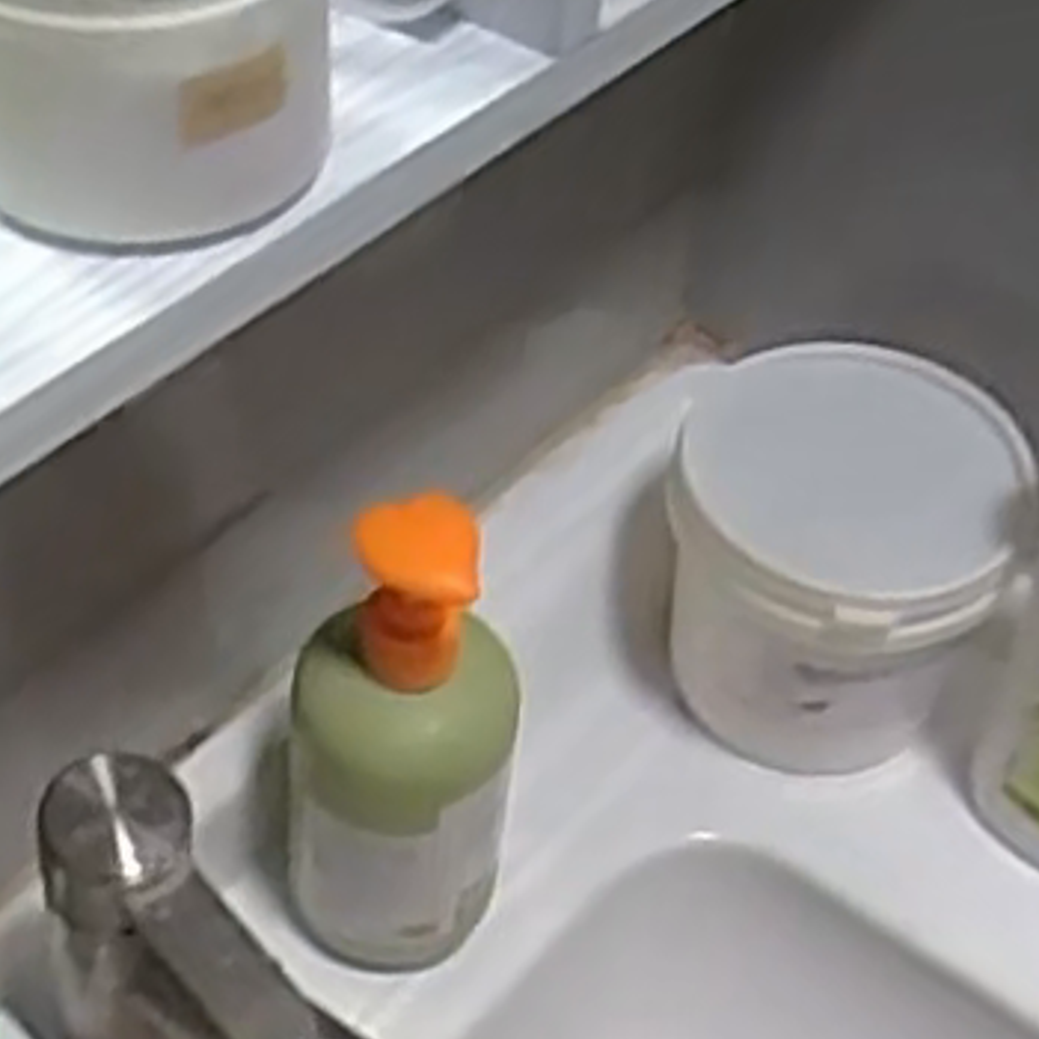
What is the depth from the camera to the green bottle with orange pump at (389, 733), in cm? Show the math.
Opposite edges: (404, 498), (404, 971)
Real size across the view ~ 15.3 cm
Size in the image = 971 - 498 = 473 px
Focal length ~ 1870 px
Distance = focal length * real size / size in the image = 1870 * 15.3 / 473 = 60.5 cm
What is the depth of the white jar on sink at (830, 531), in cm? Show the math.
Opposite edges: (849, 342), (849, 774)
Real size across the view ~ 16.4 cm
Size in the image = 774 - 342 = 432 px
Distance = focal length * real size / size in the image = 1870 * 16.4 / 432 = 71.0 cm
